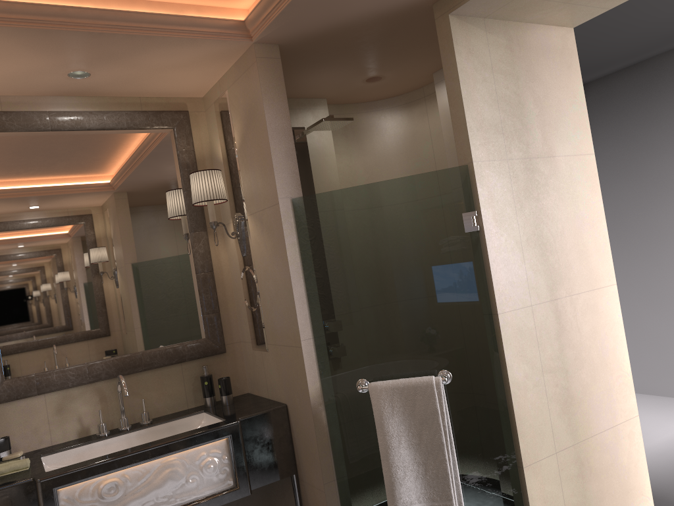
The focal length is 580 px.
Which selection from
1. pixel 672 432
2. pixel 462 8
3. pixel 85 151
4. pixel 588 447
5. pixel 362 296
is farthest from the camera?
pixel 362 296

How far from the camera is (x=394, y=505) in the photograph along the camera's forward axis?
2381mm

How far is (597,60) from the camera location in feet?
14.1

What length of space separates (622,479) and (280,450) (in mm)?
1579

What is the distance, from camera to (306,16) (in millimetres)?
2399

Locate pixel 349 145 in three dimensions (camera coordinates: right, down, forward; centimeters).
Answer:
(8, -70, 381)

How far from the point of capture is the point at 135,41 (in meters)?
2.38

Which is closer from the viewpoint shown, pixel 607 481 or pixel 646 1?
pixel 607 481

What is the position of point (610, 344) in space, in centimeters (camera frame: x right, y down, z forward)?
(128, 43, 273)

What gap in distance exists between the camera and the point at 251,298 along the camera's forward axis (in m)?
2.97

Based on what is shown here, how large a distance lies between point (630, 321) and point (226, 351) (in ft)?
11.5

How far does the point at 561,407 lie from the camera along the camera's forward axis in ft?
8.28

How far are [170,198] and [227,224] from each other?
1.07ft

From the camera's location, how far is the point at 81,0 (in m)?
2.23

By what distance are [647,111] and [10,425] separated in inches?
186

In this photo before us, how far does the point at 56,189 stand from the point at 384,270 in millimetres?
3488

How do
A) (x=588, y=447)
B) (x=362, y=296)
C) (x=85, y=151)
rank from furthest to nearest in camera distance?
(x=362, y=296) > (x=85, y=151) > (x=588, y=447)

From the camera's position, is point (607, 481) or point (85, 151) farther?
point (85, 151)

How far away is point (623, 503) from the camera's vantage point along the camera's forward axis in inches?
105

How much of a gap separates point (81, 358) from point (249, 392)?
0.88 metres

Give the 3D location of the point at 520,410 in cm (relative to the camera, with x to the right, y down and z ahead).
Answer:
(76, 65, 240)

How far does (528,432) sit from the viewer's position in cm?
241
